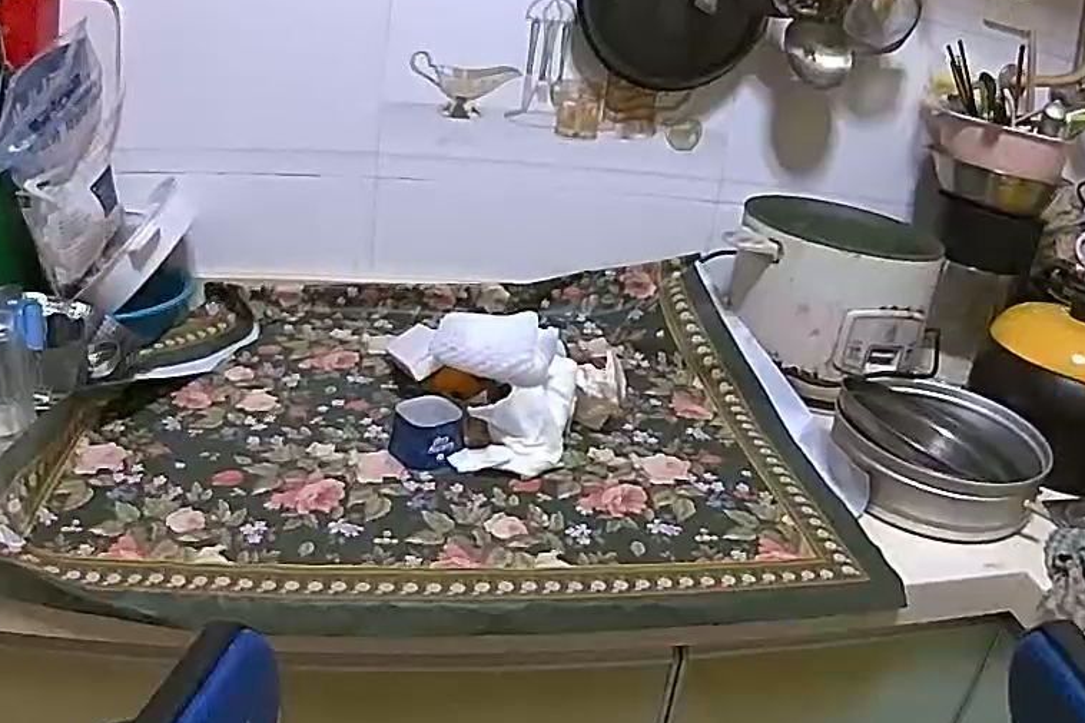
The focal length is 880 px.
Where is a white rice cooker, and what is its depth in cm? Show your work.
Position in the image: (828, 281)
Edges: (728, 289), (926, 312)
Size in the image = sqrt((926 - 728)^2 + (312 - 289)^2) = 199 px
Physical size: about 22.8 cm
Distance from the camera = focal length * physical size / size in the image = 880 * 22.8 / 199 = 100.8 cm
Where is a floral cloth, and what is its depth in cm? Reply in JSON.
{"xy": [255, 494], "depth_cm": 67.1}
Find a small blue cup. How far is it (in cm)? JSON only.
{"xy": [430, 423], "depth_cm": 74.7}
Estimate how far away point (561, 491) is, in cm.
75.5
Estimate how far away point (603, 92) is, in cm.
102.9
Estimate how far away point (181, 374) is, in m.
0.81
